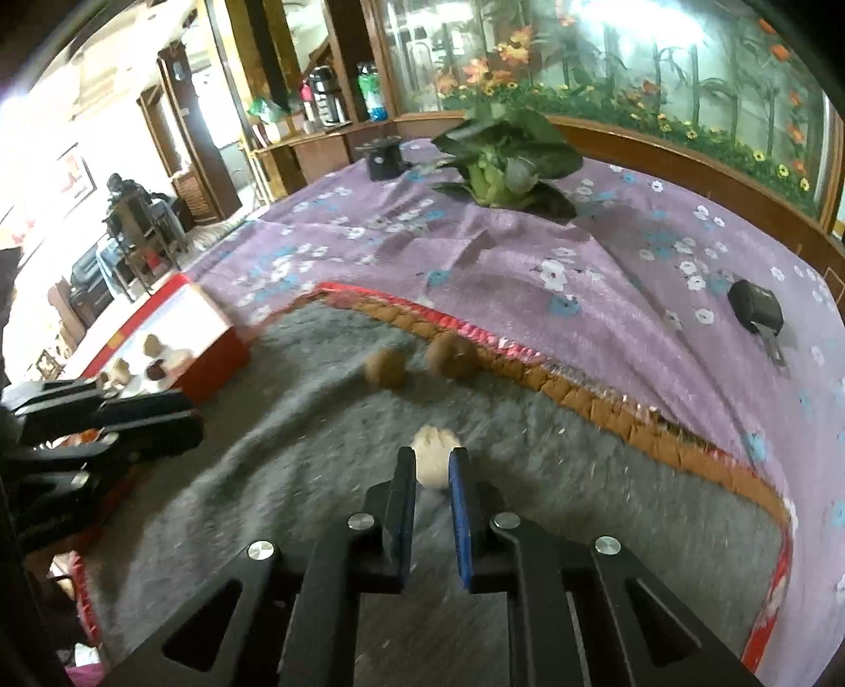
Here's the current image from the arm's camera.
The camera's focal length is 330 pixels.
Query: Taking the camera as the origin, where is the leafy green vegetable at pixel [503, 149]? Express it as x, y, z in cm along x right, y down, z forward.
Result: (7.3, -21.5, 24.9)
